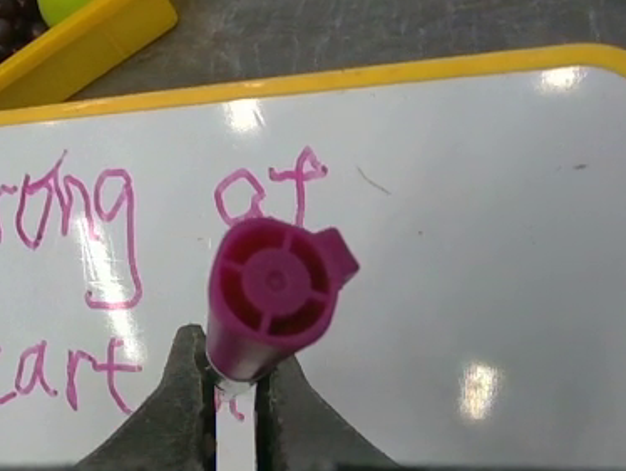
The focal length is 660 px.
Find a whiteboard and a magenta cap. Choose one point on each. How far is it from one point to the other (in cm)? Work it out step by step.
Whiteboard: pixel (502, 190), depth ≈ 18.5 cm
Magenta cap: pixel (278, 274), depth ≈ 6.4 cm
Difference across the image ≈ 7.3 cm
Depth difference = 18.5 − 6.4 = 12.1 cm
Distance = √(difference across the image² + depth difference²) = √(7.3² + 12.1²) = 14.1 cm
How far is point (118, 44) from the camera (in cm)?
50.0
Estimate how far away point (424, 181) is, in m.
0.193
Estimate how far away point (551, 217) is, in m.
0.181
